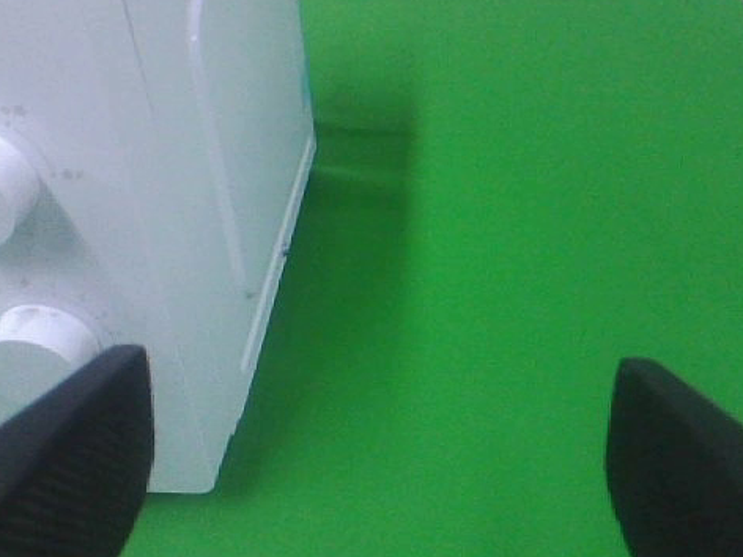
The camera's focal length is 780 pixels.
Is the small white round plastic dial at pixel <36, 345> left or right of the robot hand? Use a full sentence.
Compared with the jaws, the small white round plastic dial at pixel <36, 345> is off to the left.
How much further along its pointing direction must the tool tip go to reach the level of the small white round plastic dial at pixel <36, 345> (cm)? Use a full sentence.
The along-axis distance from the fingertips to the small white round plastic dial at pixel <36, 345> works out to 13.1cm.
